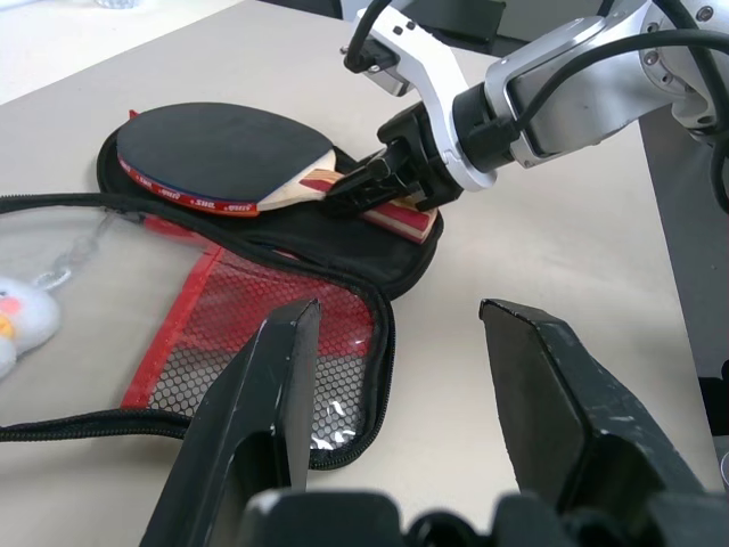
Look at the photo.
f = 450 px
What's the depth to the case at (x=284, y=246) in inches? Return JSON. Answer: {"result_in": 11.5}
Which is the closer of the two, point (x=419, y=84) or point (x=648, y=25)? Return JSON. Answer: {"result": "point (x=648, y=25)"}
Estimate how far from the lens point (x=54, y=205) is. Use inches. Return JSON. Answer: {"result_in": 11.7}
